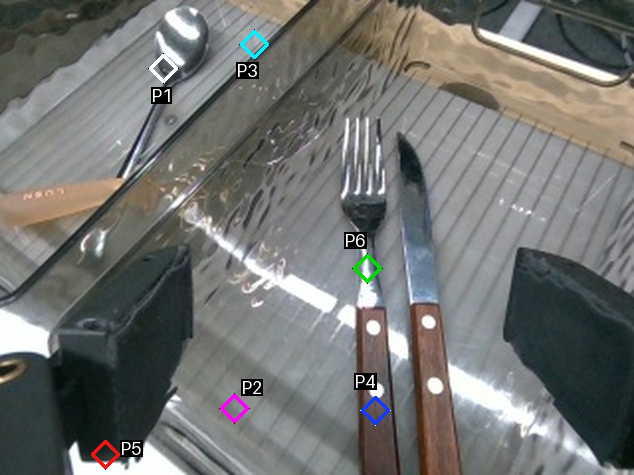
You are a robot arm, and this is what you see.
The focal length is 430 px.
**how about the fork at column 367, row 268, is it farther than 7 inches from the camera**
yep

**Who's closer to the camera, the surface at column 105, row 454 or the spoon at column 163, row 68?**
The surface at column 105, row 454 sits closer.

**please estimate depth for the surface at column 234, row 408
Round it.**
Somewhere near 7 inches.

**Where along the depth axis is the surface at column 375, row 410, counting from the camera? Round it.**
About 7 inches.

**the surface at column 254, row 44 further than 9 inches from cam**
yep

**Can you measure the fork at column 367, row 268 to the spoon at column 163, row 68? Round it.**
My estimate is 7 inches.

